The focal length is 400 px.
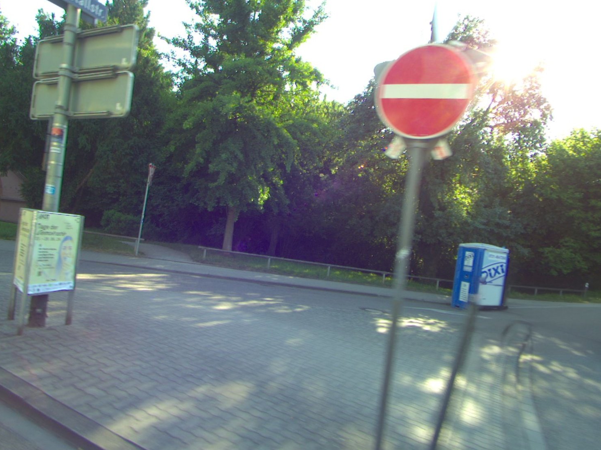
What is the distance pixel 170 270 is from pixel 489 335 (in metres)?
8.87

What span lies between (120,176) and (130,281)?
6.38 metres

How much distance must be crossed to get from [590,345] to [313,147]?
37.3 feet

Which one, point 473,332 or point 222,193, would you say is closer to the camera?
point 473,332

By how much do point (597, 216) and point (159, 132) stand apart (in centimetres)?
1888

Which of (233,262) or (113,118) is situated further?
(233,262)

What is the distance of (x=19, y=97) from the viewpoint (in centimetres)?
1227

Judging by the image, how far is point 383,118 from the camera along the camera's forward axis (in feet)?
8.81

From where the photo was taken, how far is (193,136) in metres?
15.9

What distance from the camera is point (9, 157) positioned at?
13.4 metres

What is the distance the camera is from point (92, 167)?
1521 centimetres

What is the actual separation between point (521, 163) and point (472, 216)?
396 centimetres

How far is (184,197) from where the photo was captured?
77.1 ft

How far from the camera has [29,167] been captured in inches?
585

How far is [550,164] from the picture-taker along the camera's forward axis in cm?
2068

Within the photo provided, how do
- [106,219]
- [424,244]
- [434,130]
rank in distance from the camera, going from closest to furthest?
[434,130] < [424,244] < [106,219]

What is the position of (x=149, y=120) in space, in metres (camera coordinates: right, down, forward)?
(-5.41, -3.60, 14.06)

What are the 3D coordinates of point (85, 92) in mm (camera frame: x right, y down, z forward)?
(-2413, -1431, 4354)

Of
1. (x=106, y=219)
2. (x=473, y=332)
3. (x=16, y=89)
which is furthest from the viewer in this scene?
(x=106, y=219)

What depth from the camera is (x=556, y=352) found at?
901 centimetres

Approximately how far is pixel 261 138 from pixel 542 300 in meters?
11.0

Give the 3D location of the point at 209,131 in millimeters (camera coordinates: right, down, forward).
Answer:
(-3349, -3287, 14533)

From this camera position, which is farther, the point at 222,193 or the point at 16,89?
the point at 222,193
